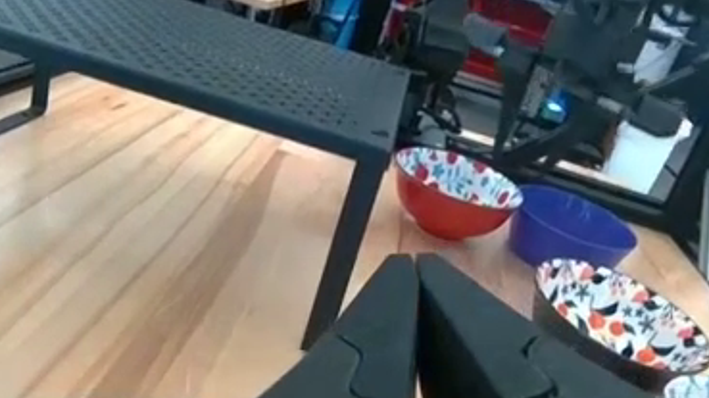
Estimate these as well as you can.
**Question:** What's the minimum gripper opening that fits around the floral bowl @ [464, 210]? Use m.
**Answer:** Roughly 0.104 metres.

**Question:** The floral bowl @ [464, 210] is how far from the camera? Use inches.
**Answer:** Approximately 21.0 inches.

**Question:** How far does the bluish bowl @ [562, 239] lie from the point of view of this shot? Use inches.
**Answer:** Its depth is about 21.4 inches.

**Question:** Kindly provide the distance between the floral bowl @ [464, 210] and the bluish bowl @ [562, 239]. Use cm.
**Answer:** The distance is about 9.1 centimetres.

